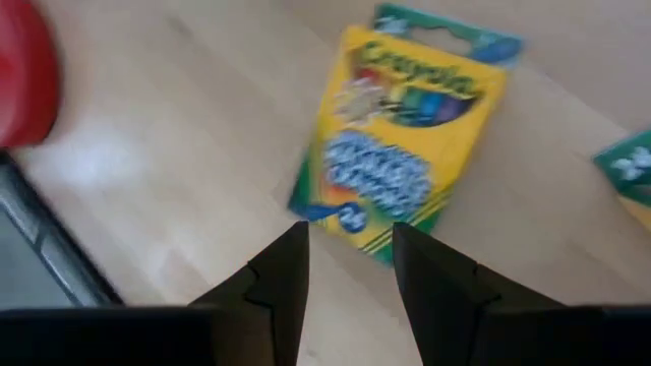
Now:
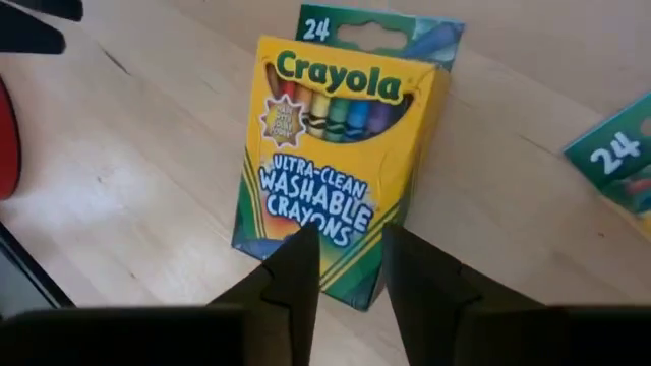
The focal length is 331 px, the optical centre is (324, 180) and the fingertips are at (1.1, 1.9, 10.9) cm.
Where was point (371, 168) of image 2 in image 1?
[435, 151]
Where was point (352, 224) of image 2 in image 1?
[411, 197]
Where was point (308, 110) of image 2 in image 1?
[386, 94]
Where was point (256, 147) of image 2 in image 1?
[327, 122]
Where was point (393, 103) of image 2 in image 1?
[463, 97]
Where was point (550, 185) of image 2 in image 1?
[577, 184]
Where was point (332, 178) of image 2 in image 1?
[397, 155]
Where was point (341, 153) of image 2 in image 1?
[409, 134]
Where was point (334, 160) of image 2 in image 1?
[401, 140]
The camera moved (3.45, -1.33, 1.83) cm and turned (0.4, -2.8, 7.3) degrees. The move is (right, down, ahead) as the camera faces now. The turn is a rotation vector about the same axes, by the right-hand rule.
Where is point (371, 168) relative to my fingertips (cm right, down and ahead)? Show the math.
In image 1: (435, 151)
Lens distortion: small
With the camera's turn undone = (435, 151) rotated by (-0.4, 2.8, -7.3) degrees = (449, 138)
Shift in x = 449 - 371 = 78 px
Pixels from centre = 449 - 324 = 125 px
Depth = (focal length × move right - pixels from centre × move ahead) / shift = (331 × 3.45 - 125 × 1.83) / 78 = (1141.95 - 228.75) / 78 = 913.2 / 78 = 11.7 cm
Right of the camera = (x - centre x) × depth / focal length = (371 - 324) × 11.7 / 331 = 1.7 cm
Down from the camera = (y - centre y) × depth / focal length = (168 - 180) × 11.7 / 331 = -0.4 cm
Offset = (right, down, depth) - fingertips = (1.7, -0.4, 11.7) - (1.1, 1.9, 10.9) = (0.6, -2.3, 0.8) cm
Is that point where the fingertips would close? no
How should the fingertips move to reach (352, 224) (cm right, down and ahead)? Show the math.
In image 1: (411, 197)
Lens distortion: small
With the camera's turn undone = (411, 197) rotated by (-0.4, 2.8, -7.3) degrees = (430, 187)
Shift in x = 430 - 352 = 78 px
Pixels from centre = 430 - 324 = 106 px
Depth = (focal length × move right - pixels from centre × move ahead) / shift = (331 × 3.45 - 106 × 1.83) / 78 = (1141.95 - 193.98) / 78 = 947.97 / 78 = 12.2 cm
Right of the camera = (x - centre x) × depth / focal length = (352 - 324) × 12.2 / 331 = 1.0 cm
Down from the camera = (y - centre y) × depth / focal length = (224 - 180) × 12.2 / 331 = 1.6 cm
Offset = (right, down, depth) - fingertips = (1.0, 1.6, 12.2) - (1.1, 1.9, 10.9) = (-0.1, -0.3, 1.3) cm
Is that point where the fingertips would close? maybe
